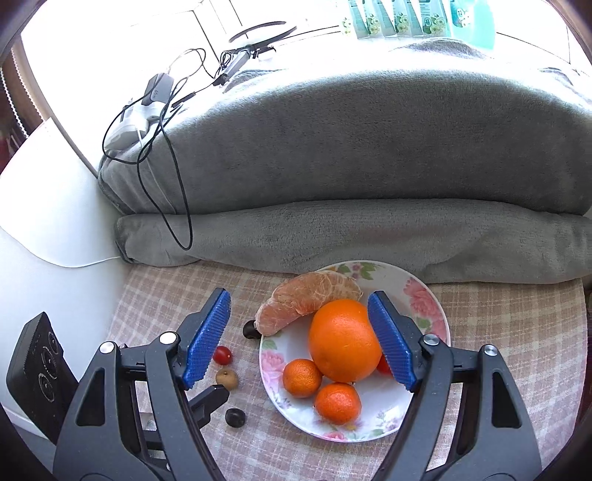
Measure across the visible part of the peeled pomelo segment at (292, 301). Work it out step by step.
True size ≈ 10.2 cm
Edge pixels: (255, 317), (352, 278)
Size in the image = √((352 − 255)² + (317 − 278)²) = 105 px
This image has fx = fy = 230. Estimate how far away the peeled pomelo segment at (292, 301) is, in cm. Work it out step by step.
Depth = focal length × true size / size in the image = 230 × 10.2 / 105 = 22.3 cm
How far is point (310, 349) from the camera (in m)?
0.172
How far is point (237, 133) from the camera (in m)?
0.198
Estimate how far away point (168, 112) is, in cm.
27.7
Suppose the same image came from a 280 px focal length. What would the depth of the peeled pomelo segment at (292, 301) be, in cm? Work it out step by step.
Depth = focal length × true size / size in the image = 280 × 10.2 / 105 = 27.2 cm
